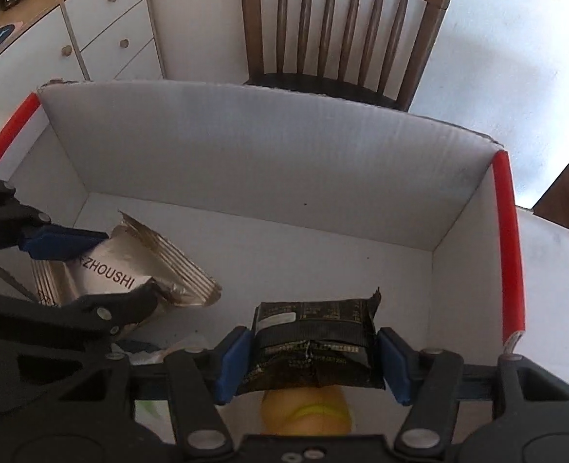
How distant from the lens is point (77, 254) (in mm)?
173

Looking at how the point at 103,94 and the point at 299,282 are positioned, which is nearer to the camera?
the point at 103,94

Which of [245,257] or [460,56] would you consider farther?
[460,56]

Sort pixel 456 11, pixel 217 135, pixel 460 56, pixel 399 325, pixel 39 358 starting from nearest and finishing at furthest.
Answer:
1. pixel 39 358
2. pixel 217 135
3. pixel 399 325
4. pixel 456 11
5. pixel 460 56

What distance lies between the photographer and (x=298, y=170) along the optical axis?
0.202m

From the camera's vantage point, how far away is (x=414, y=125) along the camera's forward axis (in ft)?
0.512

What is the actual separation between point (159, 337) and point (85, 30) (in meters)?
0.740

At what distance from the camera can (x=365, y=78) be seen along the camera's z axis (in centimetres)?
83.8

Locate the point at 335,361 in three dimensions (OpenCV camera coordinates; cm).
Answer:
(1.8, 4.9, 12.8)

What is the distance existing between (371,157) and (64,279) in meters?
0.178

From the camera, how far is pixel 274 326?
0.456 feet

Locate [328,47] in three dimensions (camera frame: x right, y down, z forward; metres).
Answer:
(0.101, -0.456, 0.808)

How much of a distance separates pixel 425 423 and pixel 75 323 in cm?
11.9

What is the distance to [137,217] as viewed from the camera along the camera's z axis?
0.841 feet

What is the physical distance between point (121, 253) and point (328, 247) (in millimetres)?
133

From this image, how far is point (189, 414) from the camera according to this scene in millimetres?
63

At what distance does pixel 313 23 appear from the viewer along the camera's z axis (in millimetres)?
766

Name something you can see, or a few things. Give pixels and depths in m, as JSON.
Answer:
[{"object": "silver packet", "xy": [109, 278], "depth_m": 0.172}, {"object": "white drawer cabinet", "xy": [104, 25], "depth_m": 0.664}, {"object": "wooden chair", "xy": [348, 21], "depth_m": 0.740}, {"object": "black snack packet", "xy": [313, 332], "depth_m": 0.133}]
